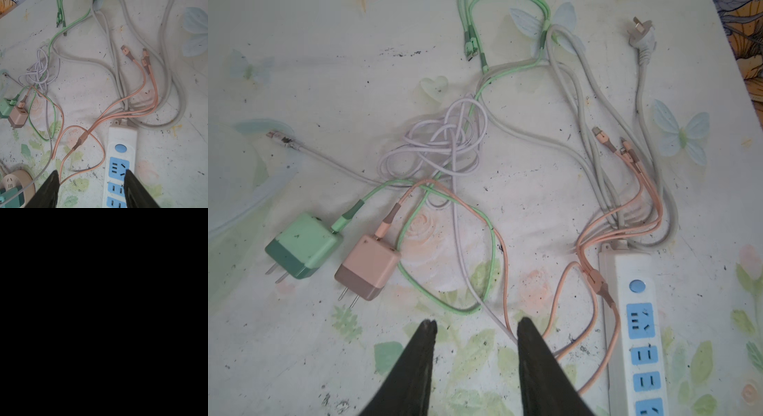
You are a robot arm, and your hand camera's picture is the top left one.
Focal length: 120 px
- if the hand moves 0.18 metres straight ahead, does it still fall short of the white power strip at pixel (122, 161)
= Nope.
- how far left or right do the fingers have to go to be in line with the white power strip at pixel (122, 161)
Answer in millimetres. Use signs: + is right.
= +56
